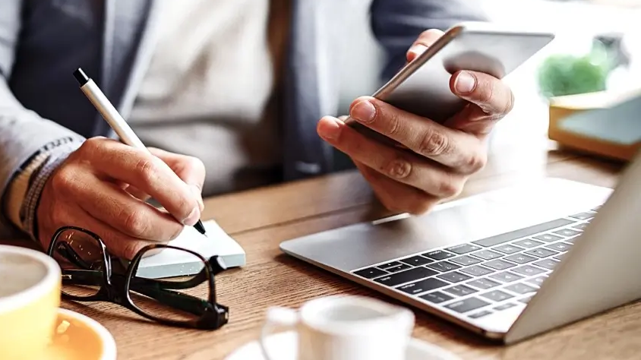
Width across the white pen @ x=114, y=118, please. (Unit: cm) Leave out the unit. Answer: 1.0
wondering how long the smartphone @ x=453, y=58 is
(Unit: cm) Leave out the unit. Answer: 14.7
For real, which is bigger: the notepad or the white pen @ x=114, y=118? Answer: white pen
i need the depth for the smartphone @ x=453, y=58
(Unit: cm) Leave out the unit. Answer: 78.4
